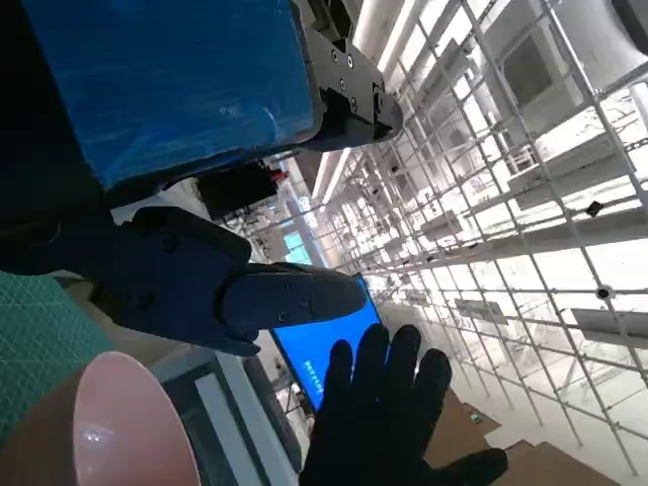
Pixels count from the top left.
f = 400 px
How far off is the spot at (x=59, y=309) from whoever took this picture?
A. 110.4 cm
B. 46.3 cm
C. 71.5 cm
B
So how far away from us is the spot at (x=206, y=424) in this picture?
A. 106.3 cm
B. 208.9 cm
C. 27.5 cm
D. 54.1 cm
A
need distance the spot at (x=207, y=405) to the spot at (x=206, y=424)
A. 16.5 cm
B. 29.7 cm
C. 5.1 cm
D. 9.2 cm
C
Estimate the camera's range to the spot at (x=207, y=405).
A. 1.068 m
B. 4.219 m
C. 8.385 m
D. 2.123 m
A
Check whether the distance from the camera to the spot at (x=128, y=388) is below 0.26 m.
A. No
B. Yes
A
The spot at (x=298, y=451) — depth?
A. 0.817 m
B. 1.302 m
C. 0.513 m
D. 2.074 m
B
